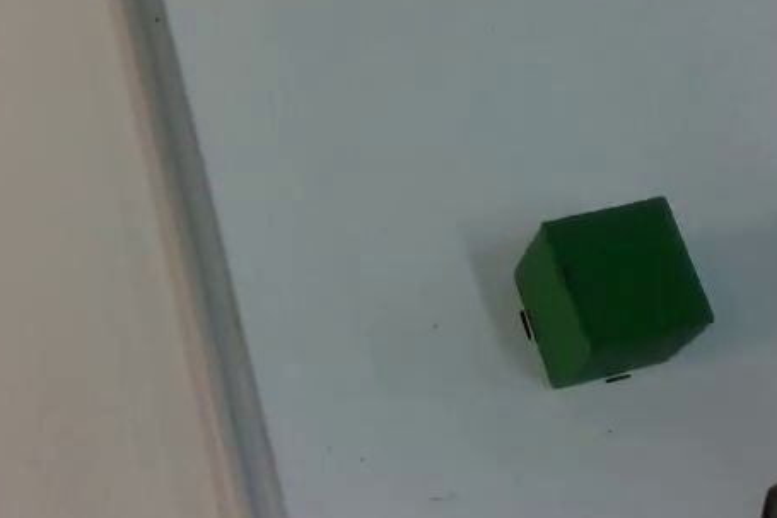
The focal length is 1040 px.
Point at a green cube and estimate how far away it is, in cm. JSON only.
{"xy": [617, 291], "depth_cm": 36.3}
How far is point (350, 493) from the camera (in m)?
0.375
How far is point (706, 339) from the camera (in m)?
0.424
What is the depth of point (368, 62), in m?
0.455
